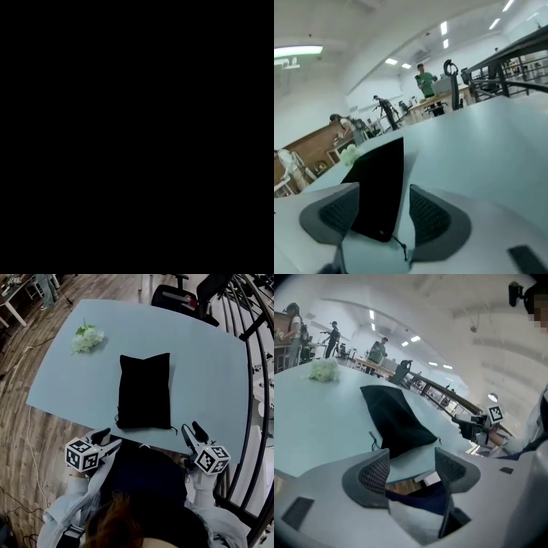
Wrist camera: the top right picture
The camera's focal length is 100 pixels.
Tell me how far into the scene the surface at (x=351, y=75) sits, measured from the camera. A rough figure will do. Answer: 8 feet
Estimate depth: the surface at (x=323, y=162). A rough figure will do. Answer: 7 feet
The surface at (x=367, y=69) is further than the surface at (x=454, y=167) by how much? A rough figure will do. Answer: 7 feet
Next, the distance between the surface at (x=305, y=58) and the surface at (x=323, y=162). A rough figure will do. Answer: 10 feet
The surface at (x=305, y=58) or the surface at (x=362, y=105), which one's closer? Answer: The surface at (x=305, y=58)
